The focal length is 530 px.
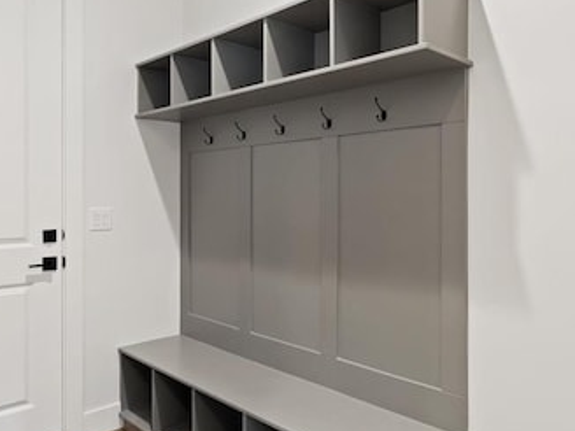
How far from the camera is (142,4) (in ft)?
9.59

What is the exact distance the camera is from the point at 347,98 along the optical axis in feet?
7.21

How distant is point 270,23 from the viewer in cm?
214

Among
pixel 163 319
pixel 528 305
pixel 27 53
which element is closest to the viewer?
pixel 528 305

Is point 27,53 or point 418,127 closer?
point 418,127

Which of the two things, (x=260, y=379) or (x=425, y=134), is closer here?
(x=425, y=134)

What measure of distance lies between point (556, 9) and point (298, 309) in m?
1.57

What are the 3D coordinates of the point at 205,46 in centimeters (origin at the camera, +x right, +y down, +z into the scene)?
(-40, -84, 254)

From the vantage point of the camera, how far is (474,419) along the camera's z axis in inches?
74.4

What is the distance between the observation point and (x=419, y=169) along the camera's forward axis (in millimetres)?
1992

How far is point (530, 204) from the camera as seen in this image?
1722 millimetres

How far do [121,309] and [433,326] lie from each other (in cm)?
171

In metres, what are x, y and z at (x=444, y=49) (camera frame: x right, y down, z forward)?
(0.52, -0.55, 1.71)

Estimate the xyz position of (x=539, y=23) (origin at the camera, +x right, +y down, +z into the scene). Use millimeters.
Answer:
(815, -623, 1678)

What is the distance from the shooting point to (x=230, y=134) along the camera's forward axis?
2755 mm

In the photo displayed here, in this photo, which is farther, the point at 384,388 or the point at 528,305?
the point at 384,388

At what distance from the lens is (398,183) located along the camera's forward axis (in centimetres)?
205

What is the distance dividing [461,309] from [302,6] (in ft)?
4.17

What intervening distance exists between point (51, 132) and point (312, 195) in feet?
4.41

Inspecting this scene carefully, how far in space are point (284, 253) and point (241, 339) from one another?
0.54 m

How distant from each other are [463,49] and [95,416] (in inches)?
98.1

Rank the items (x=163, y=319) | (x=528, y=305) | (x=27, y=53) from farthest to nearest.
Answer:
(x=163, y=319)
(x=27, y=53)
(x=528, y=305)

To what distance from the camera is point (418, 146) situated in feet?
6.53
